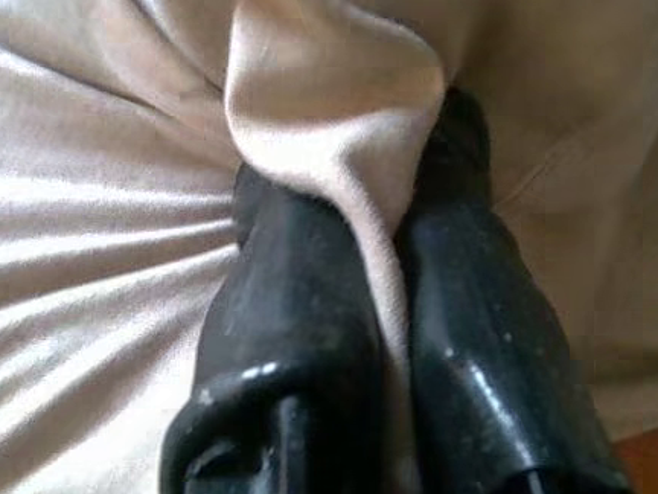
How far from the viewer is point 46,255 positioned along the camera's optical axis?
0.315 ft

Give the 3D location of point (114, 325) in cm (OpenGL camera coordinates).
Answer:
(-3.3, -1.2, -9.6)

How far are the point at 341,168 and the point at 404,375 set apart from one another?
21 mm

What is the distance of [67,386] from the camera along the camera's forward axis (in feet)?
0.308

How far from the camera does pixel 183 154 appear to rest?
95mm

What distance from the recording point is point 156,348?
0.095 meters

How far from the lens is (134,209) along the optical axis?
3.81 inches

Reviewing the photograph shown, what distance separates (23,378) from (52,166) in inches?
1.31

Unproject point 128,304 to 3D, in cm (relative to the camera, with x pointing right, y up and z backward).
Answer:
(-3.1, -0.9, -9.6)

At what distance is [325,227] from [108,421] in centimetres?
5.5

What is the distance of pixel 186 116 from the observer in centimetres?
8.6

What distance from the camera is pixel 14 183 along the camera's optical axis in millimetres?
97

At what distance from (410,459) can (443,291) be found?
0.055 feet

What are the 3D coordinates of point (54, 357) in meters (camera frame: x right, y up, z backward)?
(-0.043, -0.017, -0.096)

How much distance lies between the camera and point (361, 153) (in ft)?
0.195

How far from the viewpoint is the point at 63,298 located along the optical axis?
9.7cm
